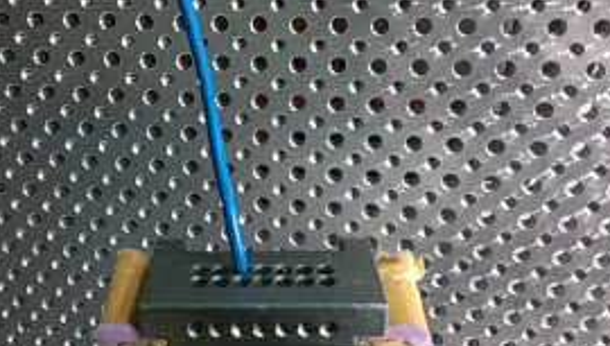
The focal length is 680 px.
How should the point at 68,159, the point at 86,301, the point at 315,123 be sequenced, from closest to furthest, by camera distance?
the point at 315,123 < the point at 68,159 < the point at 86,301

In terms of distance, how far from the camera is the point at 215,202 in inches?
15.07

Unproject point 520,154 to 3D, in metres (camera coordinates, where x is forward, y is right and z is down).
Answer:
(0.353, 0.108, -0.009)

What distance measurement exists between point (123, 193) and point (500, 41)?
0.718 feet

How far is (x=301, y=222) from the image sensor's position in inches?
15.04

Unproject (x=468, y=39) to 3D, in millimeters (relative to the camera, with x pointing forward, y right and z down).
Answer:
(334, 78, -64)

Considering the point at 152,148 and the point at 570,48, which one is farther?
the point at 152,148

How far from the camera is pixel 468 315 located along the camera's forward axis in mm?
393

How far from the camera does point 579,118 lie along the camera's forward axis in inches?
13.49

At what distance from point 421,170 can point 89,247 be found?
0.202m

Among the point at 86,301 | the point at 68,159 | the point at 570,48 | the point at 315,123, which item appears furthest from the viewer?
the point at 86,301

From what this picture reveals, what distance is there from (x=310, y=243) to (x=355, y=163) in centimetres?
5.5

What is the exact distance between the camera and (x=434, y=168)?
1.184ft

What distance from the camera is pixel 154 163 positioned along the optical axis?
0.379m

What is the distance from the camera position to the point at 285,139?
1.193 feet

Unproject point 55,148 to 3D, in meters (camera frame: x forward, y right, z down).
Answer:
(0.381, -0.143, -0.014)

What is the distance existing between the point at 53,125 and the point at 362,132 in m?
0.173

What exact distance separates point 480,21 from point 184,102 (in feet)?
0.507

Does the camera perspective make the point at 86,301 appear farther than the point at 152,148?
Yes

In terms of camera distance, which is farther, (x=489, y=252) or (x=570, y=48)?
(x=489, y=252)

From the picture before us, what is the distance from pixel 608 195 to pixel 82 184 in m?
0.284

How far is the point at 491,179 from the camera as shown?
36.2 cm

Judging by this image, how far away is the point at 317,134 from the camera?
0.361m
